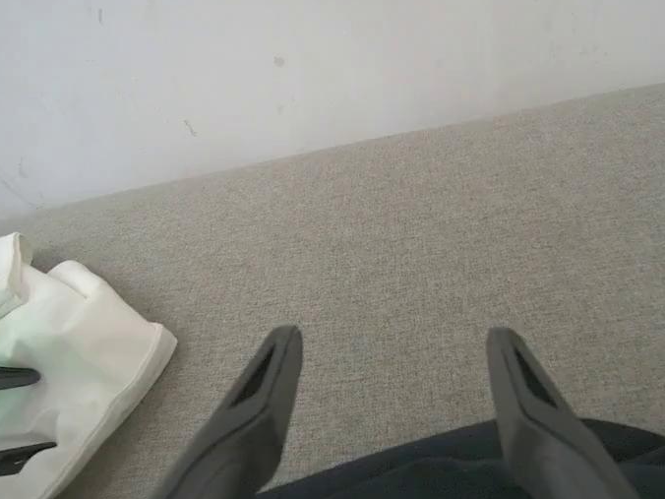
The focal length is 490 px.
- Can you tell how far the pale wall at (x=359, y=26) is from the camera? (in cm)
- 48.0 centimeters
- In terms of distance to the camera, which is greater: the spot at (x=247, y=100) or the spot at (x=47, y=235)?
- the spot at (x=247, y=100)
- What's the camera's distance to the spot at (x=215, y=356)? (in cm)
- 25.8 centimeters
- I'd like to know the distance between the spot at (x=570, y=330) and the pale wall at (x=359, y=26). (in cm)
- 37.9 centimeters
